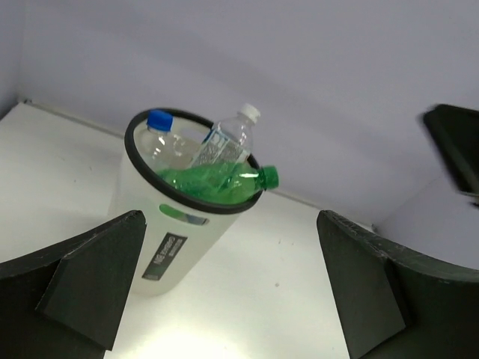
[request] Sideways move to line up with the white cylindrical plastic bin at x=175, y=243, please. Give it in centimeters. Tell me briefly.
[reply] 7.9 cm left, roughly.
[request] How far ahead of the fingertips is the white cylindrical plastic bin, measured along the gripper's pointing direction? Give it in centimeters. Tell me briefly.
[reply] About 9.7 cm, forward only.
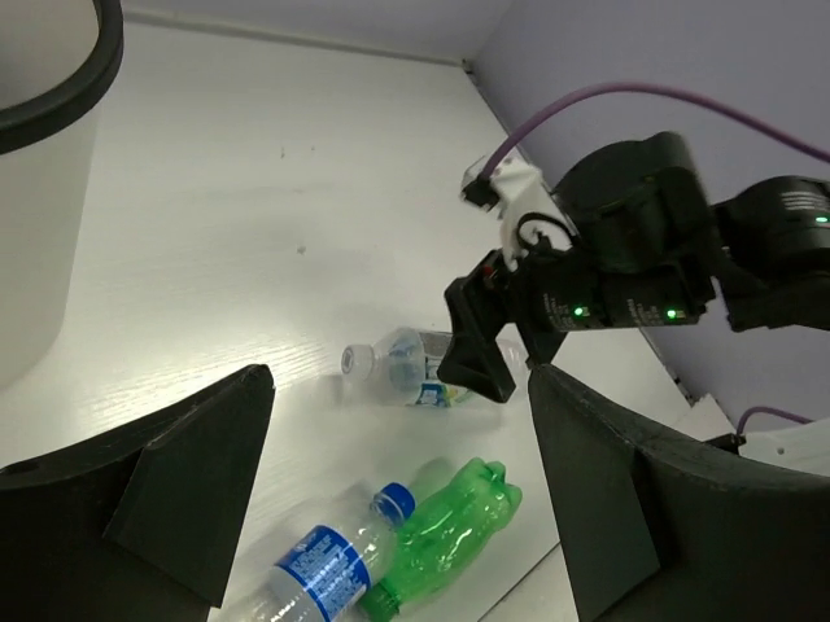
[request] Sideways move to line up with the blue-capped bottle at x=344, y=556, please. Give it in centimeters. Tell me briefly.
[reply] 4.4 cm left, roughly.
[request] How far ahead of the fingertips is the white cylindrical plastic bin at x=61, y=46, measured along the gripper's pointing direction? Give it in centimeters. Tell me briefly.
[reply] About 15.4 cm, forward only.
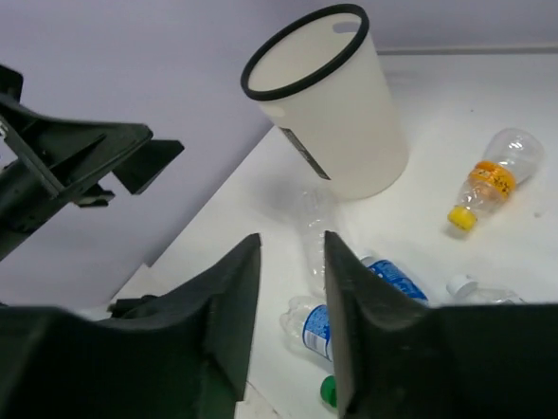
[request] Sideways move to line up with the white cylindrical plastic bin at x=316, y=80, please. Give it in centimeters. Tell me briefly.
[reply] 2.1 cm right, roughly.
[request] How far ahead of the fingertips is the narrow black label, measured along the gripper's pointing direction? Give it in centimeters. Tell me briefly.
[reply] About 33.1 cm, forward only.
